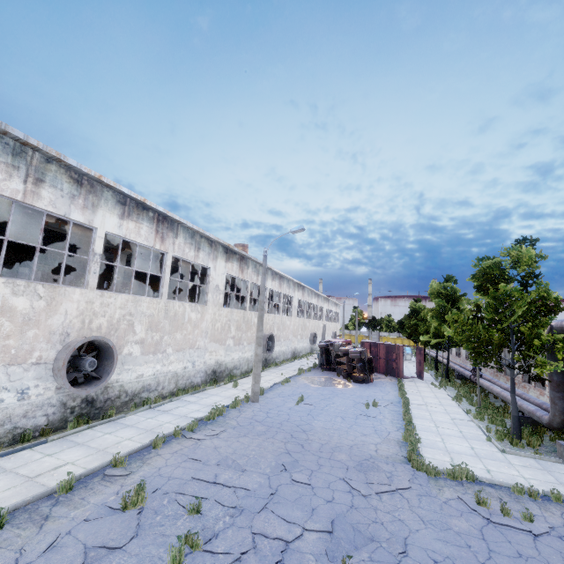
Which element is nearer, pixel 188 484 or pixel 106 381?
pixel 188 484

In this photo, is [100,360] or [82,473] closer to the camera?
[82,473]

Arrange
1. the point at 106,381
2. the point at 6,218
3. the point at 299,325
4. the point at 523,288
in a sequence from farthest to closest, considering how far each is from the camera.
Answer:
the point at 299,325 → the point at 6,218 → the point at 523,288 → the point at 106,381

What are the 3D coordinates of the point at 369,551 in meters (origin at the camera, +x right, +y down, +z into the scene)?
(1.80, 5.53, 5.79)

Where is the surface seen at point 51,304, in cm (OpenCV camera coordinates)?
(-845, 82, 1034)

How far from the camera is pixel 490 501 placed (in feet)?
24.4

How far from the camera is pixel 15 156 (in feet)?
30.6

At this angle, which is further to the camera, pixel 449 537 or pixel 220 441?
pixel 220 441

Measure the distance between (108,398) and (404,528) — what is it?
39.6 feet

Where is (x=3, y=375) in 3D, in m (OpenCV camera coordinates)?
(-8.94, 3.02, 9.07)

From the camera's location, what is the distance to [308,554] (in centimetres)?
561

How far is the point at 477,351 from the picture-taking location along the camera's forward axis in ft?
42.9

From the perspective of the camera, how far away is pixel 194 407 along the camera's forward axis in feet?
47.2

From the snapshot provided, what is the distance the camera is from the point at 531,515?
699 cm

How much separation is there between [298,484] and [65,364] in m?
8.97

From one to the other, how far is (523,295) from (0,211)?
880 inches

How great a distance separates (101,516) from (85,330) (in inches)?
289

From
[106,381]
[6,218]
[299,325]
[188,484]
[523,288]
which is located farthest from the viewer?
[299,325]

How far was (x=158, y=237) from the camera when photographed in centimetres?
1506

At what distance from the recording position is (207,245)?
19.1 metres

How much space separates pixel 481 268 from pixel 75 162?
58.5ft

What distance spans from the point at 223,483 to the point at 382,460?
557 cm

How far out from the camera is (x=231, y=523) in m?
6.35
